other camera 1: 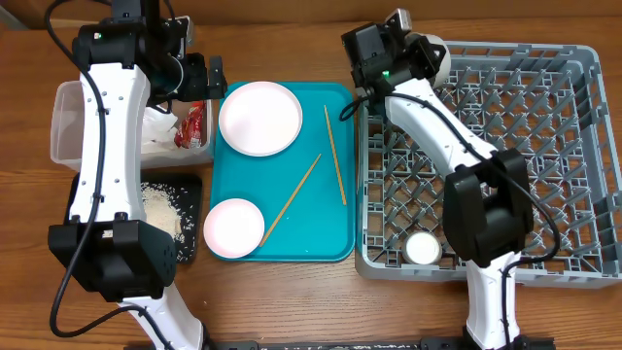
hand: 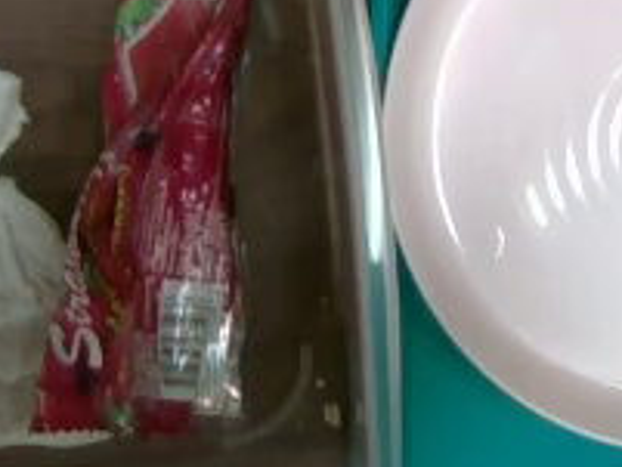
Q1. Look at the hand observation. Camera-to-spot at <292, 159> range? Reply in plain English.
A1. Close to 307 millimetres.

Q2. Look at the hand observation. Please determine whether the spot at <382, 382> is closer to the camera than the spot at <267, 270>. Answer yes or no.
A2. yes

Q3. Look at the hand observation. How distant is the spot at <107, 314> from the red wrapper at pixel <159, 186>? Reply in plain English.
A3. Estimated: 39 millimetres.

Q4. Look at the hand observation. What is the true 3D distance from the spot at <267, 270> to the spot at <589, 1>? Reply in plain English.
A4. They're about 125 millimetres apart.

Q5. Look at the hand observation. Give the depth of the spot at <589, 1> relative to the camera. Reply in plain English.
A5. It's 293 millimetres away.

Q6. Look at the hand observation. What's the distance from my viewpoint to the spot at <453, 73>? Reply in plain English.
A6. Its depth is about 295 millimetres.

